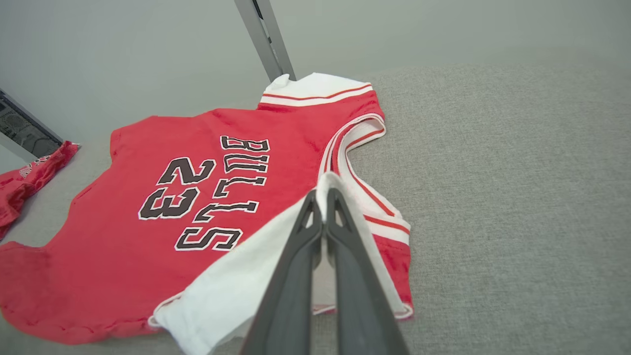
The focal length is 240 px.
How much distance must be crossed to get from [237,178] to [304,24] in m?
0.483

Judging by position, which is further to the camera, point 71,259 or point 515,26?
point 515,26

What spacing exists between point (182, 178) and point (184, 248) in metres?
0.104

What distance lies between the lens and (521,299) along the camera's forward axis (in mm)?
145

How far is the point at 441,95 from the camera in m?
0.287

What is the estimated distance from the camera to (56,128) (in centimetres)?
92.0

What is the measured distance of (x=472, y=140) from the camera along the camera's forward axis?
9.04 inches

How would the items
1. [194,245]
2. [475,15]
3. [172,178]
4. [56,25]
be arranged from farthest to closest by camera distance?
[56,25], [475,15], [172,178], [194,245]

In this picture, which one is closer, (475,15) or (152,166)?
(152,166)

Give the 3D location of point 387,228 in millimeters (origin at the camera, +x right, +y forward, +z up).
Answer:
(53, 180, -38)

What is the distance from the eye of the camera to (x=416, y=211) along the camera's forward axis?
19.7cm

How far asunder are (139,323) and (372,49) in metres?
0.667

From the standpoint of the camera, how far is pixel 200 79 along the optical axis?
71.2 cm

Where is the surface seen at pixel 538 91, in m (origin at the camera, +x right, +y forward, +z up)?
(0.241, 0.255, 0.091)

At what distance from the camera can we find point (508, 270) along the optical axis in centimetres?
15.6

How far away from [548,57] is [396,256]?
1.130 ft

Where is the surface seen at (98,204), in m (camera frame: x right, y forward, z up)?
(-0.281, 0.307, -0.036)

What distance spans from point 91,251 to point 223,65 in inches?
22.46

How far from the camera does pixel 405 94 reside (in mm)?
307

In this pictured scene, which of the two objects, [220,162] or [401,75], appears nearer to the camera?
[220,162]

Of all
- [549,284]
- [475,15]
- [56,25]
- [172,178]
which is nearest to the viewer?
[549,284]

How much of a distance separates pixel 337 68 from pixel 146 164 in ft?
1.673

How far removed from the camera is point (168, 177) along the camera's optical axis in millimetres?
307
